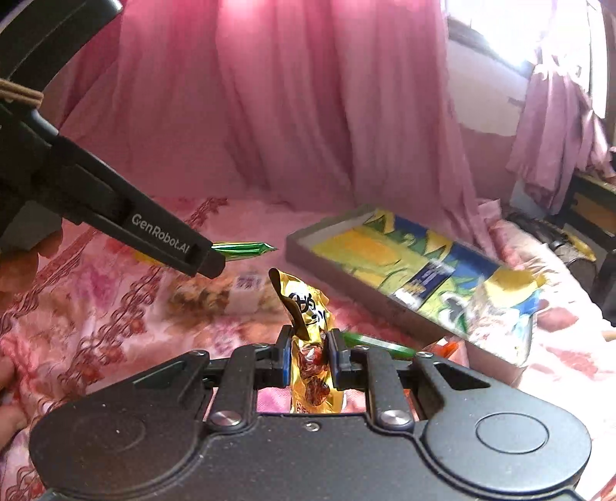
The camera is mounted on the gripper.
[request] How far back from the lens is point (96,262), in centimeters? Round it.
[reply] around 32 centimeters
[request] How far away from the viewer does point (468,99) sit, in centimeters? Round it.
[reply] around 61 centimeters
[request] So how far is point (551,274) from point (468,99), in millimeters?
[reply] around 532 millimeters
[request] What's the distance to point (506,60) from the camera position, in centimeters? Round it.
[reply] around 54 centimeters
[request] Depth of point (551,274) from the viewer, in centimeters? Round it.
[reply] around 39 centimeters
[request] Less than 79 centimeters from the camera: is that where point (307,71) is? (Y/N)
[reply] Y
